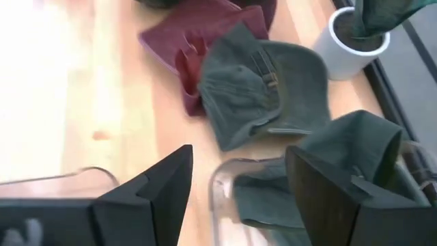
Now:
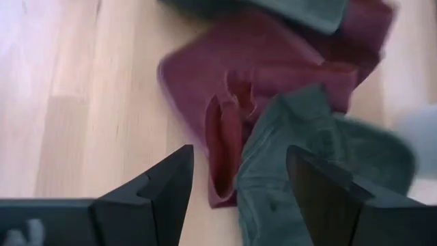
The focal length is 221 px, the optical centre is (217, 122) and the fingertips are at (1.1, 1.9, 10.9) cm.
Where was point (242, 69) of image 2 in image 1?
[194, 28]
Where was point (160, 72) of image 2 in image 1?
[140, 36]
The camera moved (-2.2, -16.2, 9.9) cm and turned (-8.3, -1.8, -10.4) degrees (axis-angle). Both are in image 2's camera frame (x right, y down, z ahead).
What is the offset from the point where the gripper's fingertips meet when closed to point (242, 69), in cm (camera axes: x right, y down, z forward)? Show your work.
Match in image 1: (194, 28)
Lens distortion: small
Corrected for the turn = (194, 28) rotated by (8.3, 1.8, 10.4) degrees = (221, -14)
Parallax in y = -14 − 69 = -83 px
Pixels from centre = -14 − 122 = -136 px
Depth = (focal length × move down − pixels from centre × move ahead) ÷ parallax = (221 × (-16.2) − (-136) × 9.9) ÷ (-83) = (-3580.2 − (-1346.4)) ÷ (-83) = -2233.8 ÷ (-83) = 26.9 cm
Right of the camera ≈ 2.9 cm
Down from the camera ≈ -6.5 cm
Offset = (right, down, depth) − fingertips = (2.9, -6.5, 26.9) − (1.1, 1.9, 10.9) = (1.8, -8.4, 16.0) cm
If I closed now, would that point be between the fingertips? no
